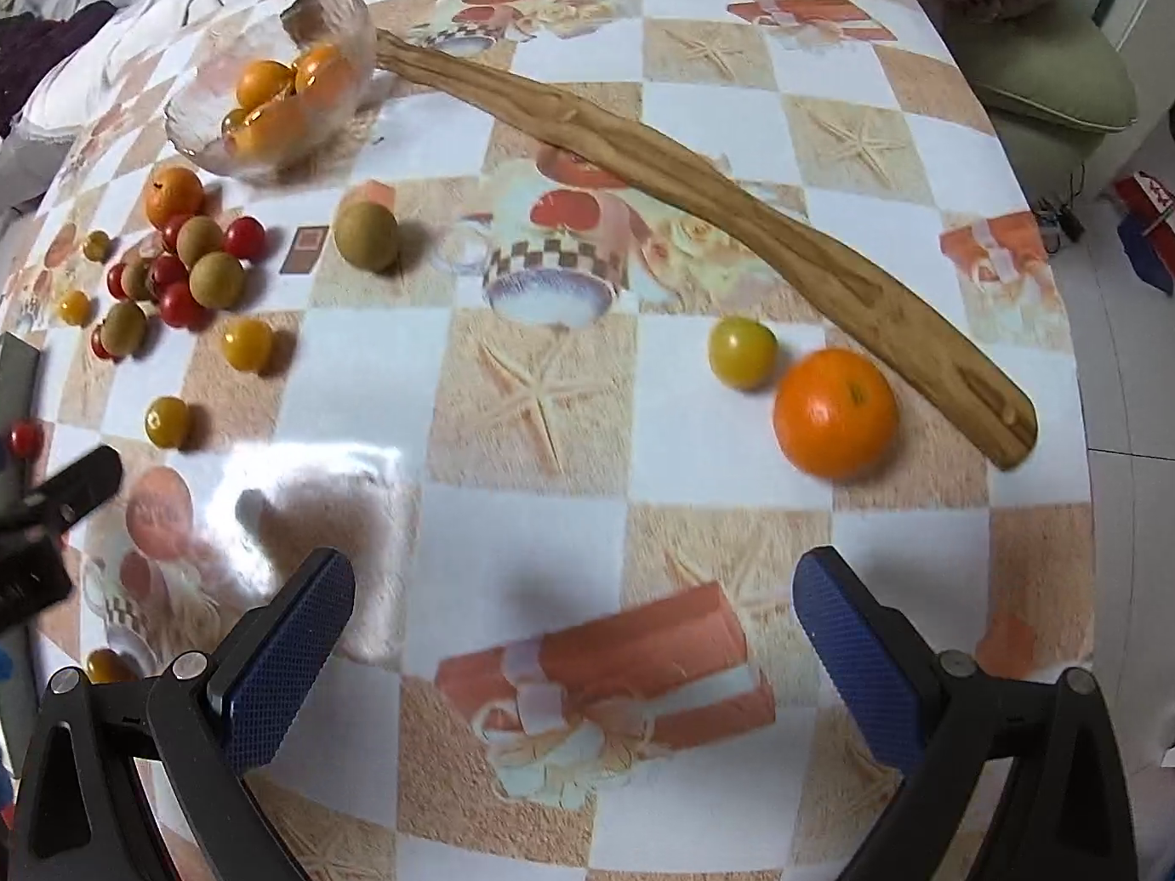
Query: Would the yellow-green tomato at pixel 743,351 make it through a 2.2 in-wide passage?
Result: Yes
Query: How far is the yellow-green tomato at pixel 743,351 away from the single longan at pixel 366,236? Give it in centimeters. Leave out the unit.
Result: 13.7
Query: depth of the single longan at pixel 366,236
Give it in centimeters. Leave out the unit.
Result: 17.5
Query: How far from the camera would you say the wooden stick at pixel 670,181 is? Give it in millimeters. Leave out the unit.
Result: 180
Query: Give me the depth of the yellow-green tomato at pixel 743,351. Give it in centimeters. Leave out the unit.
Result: 15.0
